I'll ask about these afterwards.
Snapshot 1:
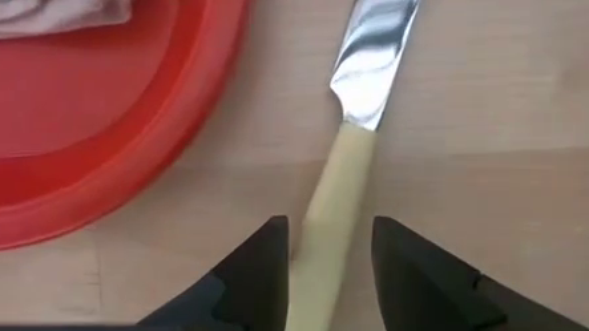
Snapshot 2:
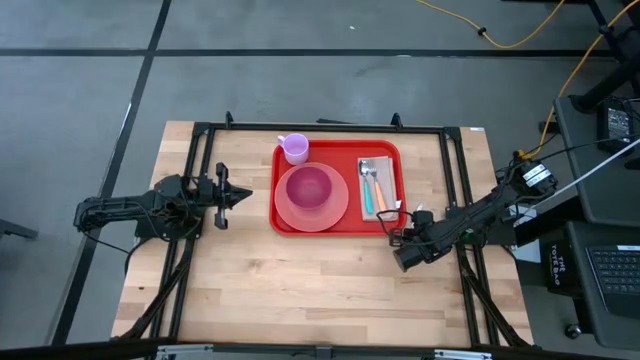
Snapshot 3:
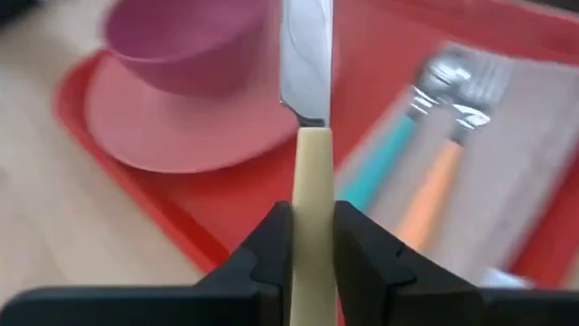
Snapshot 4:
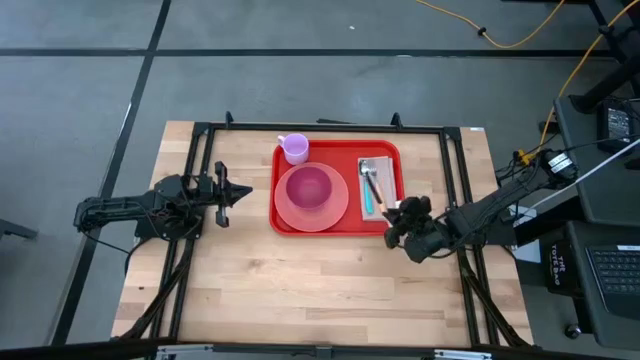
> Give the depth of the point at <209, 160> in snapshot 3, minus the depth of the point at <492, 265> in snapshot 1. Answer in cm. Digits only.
15.8
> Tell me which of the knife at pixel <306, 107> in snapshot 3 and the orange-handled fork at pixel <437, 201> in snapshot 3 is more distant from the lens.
orange-handled fork
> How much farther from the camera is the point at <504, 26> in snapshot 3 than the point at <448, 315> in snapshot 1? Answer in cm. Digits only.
26.8
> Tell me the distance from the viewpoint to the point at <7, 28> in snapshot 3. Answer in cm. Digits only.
49.4
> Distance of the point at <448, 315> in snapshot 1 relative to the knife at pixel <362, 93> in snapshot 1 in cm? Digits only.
6.1
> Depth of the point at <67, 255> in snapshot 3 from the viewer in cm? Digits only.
26.4
